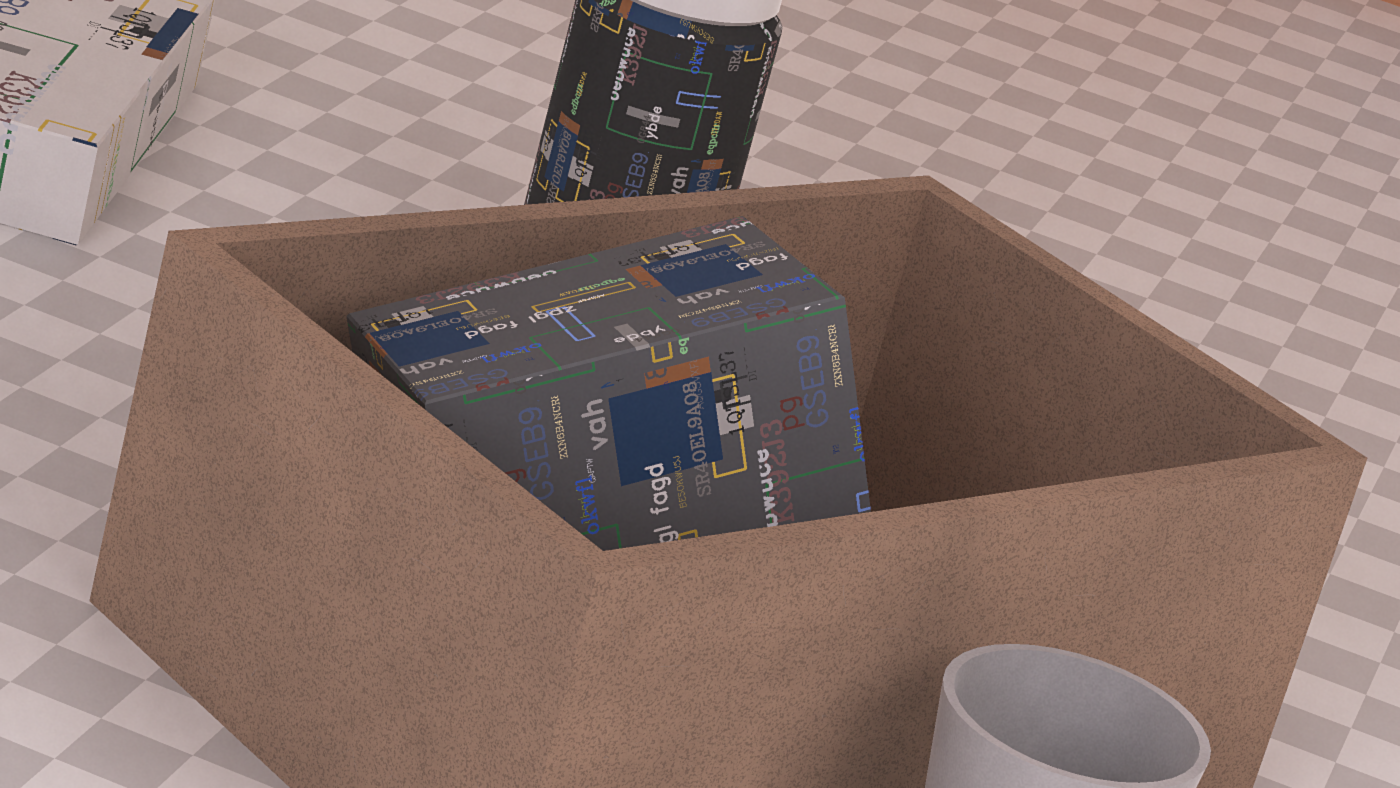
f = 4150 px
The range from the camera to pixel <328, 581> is 112.2 cm.
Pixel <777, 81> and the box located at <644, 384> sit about 66.0 cm from each other.
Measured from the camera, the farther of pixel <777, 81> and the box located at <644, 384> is pixel <777, 81>.
